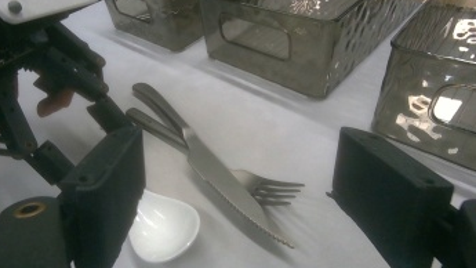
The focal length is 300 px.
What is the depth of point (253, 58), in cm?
29.9
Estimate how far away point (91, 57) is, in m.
0.23
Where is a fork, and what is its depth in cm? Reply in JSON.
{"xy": [272, 191], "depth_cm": 21.1}
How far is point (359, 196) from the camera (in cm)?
8.7
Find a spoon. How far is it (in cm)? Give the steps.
Position in the image: (166, 224)
Edges: (153, 261), (174, 199)
Apparent size = √((174 - 153)² + (261 - 199)²) = 65 px
Actual size ≈ 4.3 cm
Distance from the camera = focal length · actual size / apparent size = 300 · 4.3 / 65 = 19.8 cm
